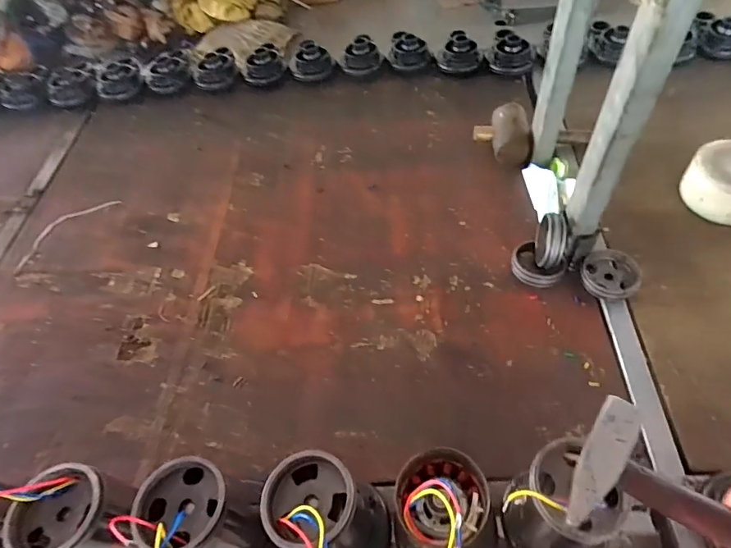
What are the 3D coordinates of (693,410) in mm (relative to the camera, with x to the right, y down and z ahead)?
(456, 190, 603)

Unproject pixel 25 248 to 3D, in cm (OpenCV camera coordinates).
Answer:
(-70.2, -5.2, 101.8)

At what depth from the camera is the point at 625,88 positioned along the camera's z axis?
20.80 inches

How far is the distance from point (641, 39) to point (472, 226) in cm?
44.2

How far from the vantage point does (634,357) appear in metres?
0.66

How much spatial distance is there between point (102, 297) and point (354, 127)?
0.66m

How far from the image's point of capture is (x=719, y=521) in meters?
0.32

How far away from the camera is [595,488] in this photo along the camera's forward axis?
343 mm

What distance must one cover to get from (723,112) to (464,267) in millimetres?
693

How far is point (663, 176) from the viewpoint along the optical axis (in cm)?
85.6

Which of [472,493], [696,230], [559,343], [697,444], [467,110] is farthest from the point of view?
[467,110]

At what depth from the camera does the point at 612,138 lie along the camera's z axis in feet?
1.89

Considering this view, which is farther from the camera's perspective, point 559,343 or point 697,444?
point 559,343

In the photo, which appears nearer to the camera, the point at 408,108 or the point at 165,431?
the point at 165,431

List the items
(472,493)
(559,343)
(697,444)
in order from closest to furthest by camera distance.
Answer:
(472,493) → (697,444) → (559,343)

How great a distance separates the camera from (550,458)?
44.2cm

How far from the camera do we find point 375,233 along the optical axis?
2.966 ft

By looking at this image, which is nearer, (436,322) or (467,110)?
(436,322)

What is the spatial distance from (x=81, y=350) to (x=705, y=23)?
5.116 ft

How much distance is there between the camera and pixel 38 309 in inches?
34.62

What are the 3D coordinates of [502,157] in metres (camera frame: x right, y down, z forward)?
(0.282, -0.237, 0.922)

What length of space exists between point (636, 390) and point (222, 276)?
28.48 inches

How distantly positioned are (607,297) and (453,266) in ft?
0.86
